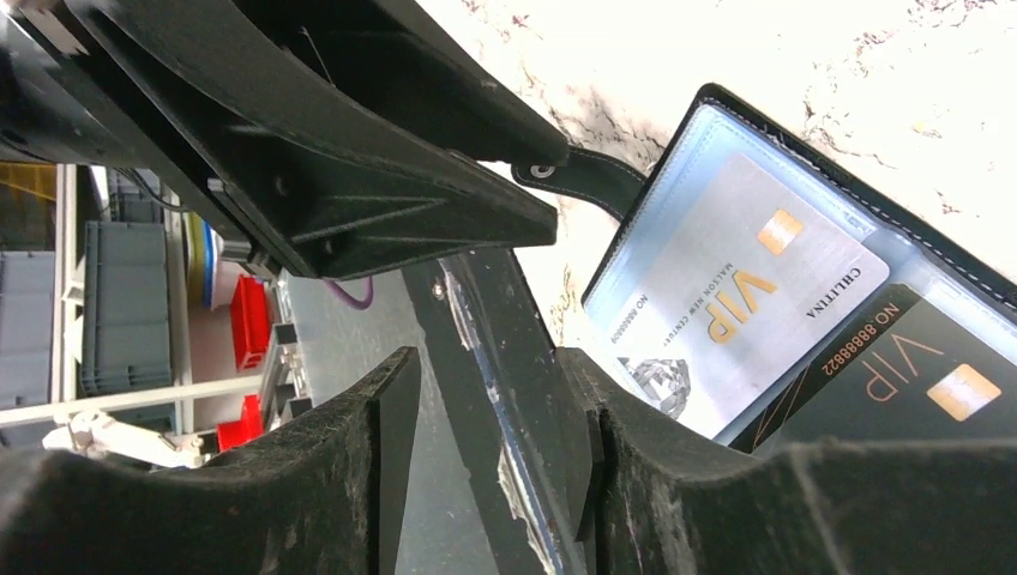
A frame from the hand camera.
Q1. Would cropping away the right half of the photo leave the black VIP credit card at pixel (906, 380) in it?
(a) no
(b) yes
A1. a

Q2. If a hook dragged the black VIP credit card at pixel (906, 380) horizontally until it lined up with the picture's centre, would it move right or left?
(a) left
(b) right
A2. a

